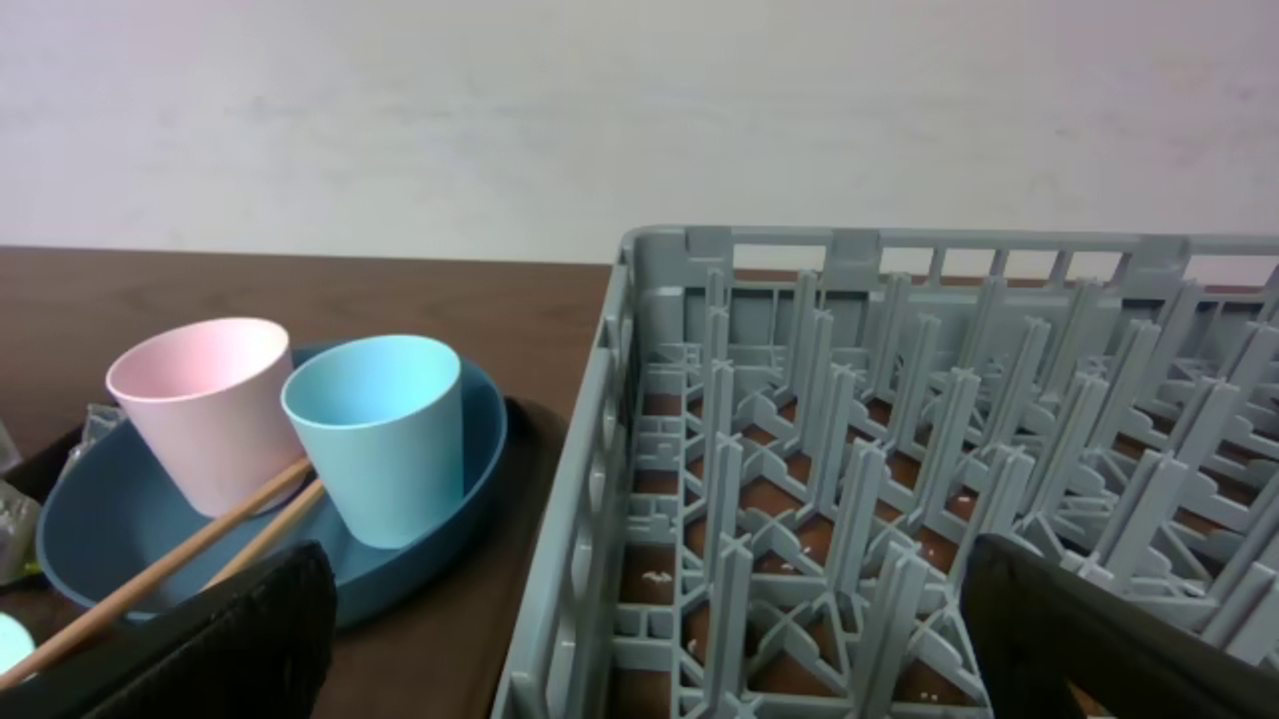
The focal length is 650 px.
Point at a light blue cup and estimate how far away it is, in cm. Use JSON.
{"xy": [370, 398], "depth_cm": 31.6}
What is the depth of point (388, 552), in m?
0.305
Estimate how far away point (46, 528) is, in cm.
26.5
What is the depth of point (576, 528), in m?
0.169
